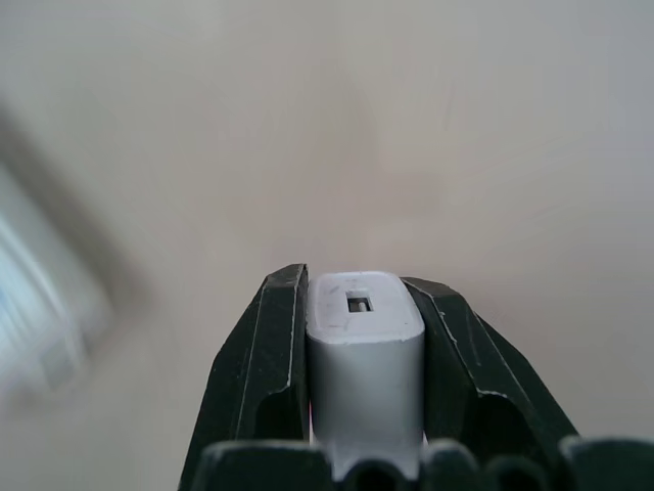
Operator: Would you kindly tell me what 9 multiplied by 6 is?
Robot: It is 54.
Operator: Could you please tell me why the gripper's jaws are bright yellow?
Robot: They are actually black.
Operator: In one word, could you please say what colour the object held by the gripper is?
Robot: White
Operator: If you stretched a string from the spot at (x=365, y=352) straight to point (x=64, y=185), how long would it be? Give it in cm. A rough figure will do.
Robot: approx 14 cm
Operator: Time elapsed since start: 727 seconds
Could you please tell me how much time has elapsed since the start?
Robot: 727 seconds have elapsed since the start.
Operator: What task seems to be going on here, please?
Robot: Gripping a small white object.
